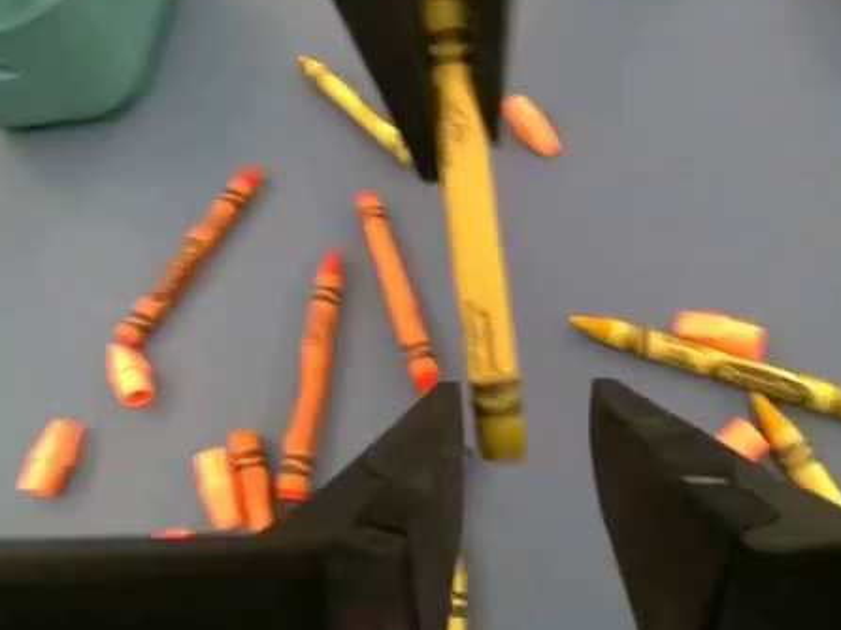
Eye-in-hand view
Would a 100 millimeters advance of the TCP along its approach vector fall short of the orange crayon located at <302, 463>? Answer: No
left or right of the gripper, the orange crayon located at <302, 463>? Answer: Left
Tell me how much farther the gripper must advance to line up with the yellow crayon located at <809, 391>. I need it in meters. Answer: 0.062 meters
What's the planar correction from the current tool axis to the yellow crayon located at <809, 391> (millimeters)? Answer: 89 millimeters right / 28 millimeters down
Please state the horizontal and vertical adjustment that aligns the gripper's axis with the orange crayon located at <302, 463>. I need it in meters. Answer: 0.062 meters left / 0.057 meters down
